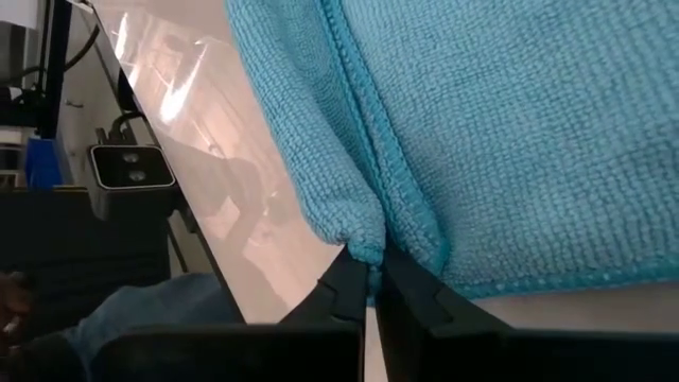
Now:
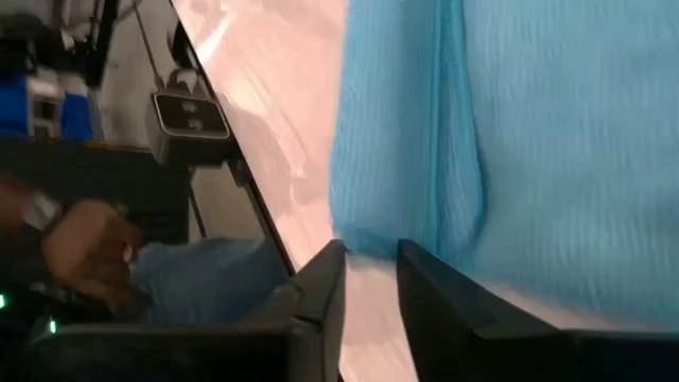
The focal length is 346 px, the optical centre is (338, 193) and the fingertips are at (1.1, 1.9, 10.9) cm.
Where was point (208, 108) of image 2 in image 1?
[151, 156]
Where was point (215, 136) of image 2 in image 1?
[159, 184]
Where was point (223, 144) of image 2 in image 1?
[169, 191]
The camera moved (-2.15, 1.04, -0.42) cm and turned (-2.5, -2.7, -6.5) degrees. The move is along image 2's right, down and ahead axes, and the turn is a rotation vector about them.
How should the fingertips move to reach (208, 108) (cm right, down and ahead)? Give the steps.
Match in image 1: (151, 156)
Lens distortion: small
With the camera's turn undone = (151, 156) rotated by (2.5, 2.7, 6.5) degrees = (176, 122)
Parallax in x = 176 - 208 = -32 px
Pixels from centre = 176 - 338 = -162 px
Depth = (focal length · move right - pixels from centre · move ahead) / parallax = (346 · (-2.15) - (-162) · (-0.42)) / (-32) = (-743.9 - 68.04) / (-32) = -811.94 / (-32) = 25.4 cm
Right of the camera = (x - centre x) · depth / focal length = (208 - 338) · 25.4 / 346 = -9.5 cm
Down from the camera = (y - centre y) · depth / focal length = (108 - 193) · 25.4 / 346 = -6.2 cm
Offset = (right, down, depth) - fingertips = (-9.5, -6.2, 25.4) - (1.1, 1.9, 10.9) = (-10.6, -8.1, 14.5) cm
Is that point where the fingertips would close? no
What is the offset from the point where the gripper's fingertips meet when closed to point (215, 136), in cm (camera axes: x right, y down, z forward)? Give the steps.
Match in image 1: (159, 184)
Lens distortion: small
With the camera's turn undone = (159, 184) rotated by (2.5, 2.7, 6.5) degrees = (182, 150)
Parallax in x = 182 - 215 = -33 px
Pixels from centre = 182 - 338 = -156 px
Depth = (focal length · move right - pixels from centre · move ahead) / parallax = (346 · (-2.15) - (-156) · (-0.42)) / (-33) = (-743.9 - 65.52) / (-33) = -809.42 / (-33) = 24.5 cm
Right of the camera = (x - centre x) · depth / focal length = (215 - 338) · 24.5 / 346 = -8.7 cm
Down from the camera = (y - centre y) · depth / focal length = (136 - 193) · 24.5 / 346 = -4.0 cm
Offset = (right, down, depth) - fingertips = (-8.7, -4.0, 24.5) - (1.1, 1.9, 10.9) = (-9.8, -5.9, 13.6) cm
Is that point where the fingertips would close? no
